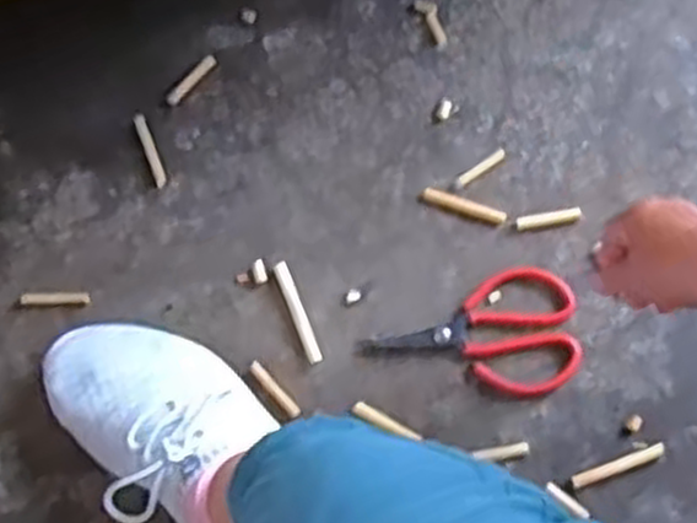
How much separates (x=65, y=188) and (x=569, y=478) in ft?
1.443

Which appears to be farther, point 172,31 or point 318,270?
point 172,31

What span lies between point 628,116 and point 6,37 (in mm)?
505

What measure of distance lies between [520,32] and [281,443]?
45.9 centimetres

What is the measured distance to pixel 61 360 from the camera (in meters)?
0.696

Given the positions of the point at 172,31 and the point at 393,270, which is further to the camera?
the point at 172,31

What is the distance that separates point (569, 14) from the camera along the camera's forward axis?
77.6 cm

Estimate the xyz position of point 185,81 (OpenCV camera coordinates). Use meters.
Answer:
(-0.128, -0.144, 0.776)

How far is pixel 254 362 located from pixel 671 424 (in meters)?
0.311

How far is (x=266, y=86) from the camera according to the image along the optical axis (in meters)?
0.780

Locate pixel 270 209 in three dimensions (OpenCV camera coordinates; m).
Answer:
(-0.058, -0.041, 0.751)

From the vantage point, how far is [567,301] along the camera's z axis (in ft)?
2.333

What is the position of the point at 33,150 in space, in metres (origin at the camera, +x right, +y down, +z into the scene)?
(-0.244, -0.089, 0.783)

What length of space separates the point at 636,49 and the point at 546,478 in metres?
0.353

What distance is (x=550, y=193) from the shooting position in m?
0.743

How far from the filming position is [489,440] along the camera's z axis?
0.697 meters

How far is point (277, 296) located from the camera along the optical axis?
73.3cm

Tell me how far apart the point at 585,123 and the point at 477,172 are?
0.326 ft

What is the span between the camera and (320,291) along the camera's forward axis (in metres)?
0.730

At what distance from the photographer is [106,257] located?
75.0 cm
